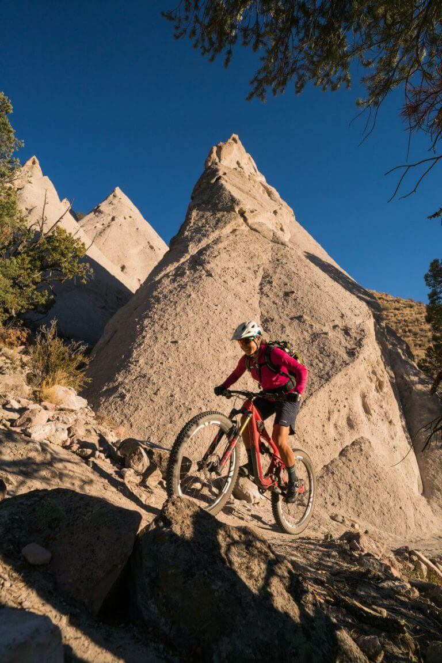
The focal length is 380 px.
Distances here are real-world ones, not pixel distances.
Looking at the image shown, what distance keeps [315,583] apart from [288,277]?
24.5 ft

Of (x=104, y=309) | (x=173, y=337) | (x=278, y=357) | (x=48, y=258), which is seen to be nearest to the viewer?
(x=278, y=357)

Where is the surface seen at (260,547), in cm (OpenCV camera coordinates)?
(26, 141, 246)

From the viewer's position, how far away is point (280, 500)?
4.73m

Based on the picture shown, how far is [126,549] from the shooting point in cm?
222

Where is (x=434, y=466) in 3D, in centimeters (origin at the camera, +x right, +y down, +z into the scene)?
(494, 313, 869)

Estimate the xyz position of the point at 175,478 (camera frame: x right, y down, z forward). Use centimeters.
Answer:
(-44, 140, 358)

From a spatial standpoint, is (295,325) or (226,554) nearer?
(226,554)

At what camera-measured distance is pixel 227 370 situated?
23.9 feet

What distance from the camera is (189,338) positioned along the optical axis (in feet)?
24.9

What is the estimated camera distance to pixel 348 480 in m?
7.10

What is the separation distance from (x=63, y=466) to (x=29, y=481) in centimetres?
54

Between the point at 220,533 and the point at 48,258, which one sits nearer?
the point at 220,533

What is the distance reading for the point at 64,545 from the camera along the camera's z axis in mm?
2172

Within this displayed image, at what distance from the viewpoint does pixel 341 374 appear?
299 inches

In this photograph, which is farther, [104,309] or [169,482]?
[104,309]

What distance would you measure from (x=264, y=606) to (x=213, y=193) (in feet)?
36.1

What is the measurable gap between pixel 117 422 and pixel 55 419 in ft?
5.00

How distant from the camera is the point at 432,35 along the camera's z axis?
387 centimetres

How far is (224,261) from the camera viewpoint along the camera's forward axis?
9398 mm

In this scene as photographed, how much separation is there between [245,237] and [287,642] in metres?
9.42

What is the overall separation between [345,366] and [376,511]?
8.95 feet

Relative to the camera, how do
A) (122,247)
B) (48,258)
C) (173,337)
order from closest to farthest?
(173,337), (48,258), (122,247)
